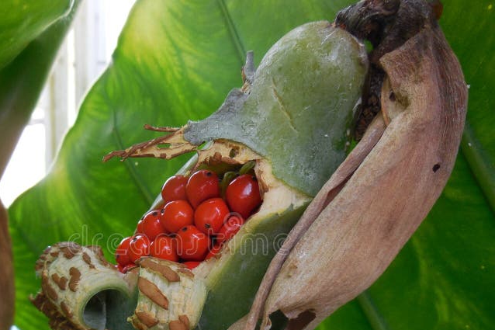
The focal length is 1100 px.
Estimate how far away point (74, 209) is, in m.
0.432
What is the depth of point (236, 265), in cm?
25.3
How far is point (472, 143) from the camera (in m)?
0.318
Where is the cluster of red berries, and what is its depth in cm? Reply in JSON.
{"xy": [192, 220], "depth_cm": 27.0}
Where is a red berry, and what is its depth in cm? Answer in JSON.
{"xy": [243, 195], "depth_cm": 26.4}
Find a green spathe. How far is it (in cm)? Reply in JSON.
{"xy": [295, 105], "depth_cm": 25.7}
